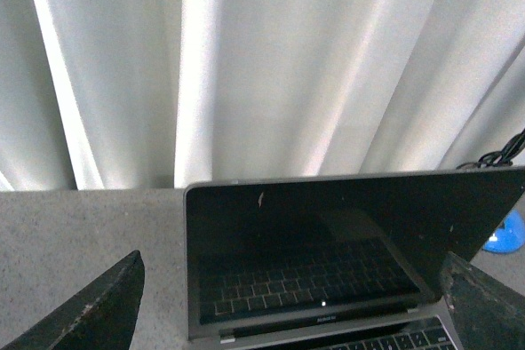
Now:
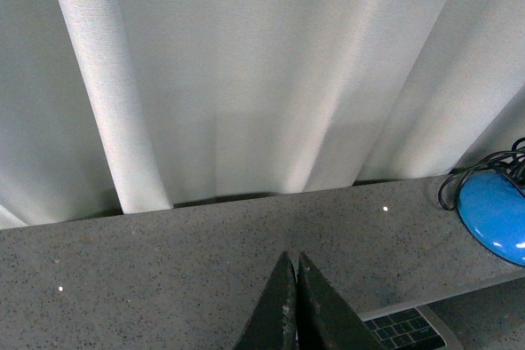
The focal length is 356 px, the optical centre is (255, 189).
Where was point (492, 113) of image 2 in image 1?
[456, 127]
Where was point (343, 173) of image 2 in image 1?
[345, 170]
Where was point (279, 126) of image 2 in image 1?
[300, 127]
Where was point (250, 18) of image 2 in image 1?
[289, 44]
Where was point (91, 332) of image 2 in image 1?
[154, 259]
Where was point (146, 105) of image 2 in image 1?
[216, 94]
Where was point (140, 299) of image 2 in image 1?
hidden
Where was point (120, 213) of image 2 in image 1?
[171, 188]
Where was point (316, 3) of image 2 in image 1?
[332, 38]
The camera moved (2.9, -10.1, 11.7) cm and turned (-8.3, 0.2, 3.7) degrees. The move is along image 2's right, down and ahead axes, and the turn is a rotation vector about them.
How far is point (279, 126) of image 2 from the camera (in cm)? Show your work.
Match in image 1: (300, 127)
Lens distortion: small
Without the rotation = (300, 127) rotated by (8.3, -0.2, -3.7) degrees = (294, 69)
Shift in y = 69 - 126 = -57 px
Pixels from centre = 69 - 189 = -120 px
Depth = (focal length * move down - pixels from centre * move ahead) / shift = (356 * (-10.1) - (-120) * 11.7) / (-57) = (-3595.6 - (-1404)) / (-57) = -2191.6 / (-57) = 38.4 cm
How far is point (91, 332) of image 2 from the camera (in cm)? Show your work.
Match in image 1: (154, 259)
Lens distortion: small
Without the rotation = (154, 259) rotated by (8.3, -0.2, -3.7) degrees = (158, 213)
Shift in y = 213 - 332 = -119 px
Pixels from centre = 213 - 189 = 24 px
Depth = (focal length * move down - pixels from centre * move ahead) / shift = (356 * (-10.1) - 24 * 11.7) / (-119) = (-3595.6 - 280.8) / (-119) = -3876.4 / (-119) = 32.6 cm
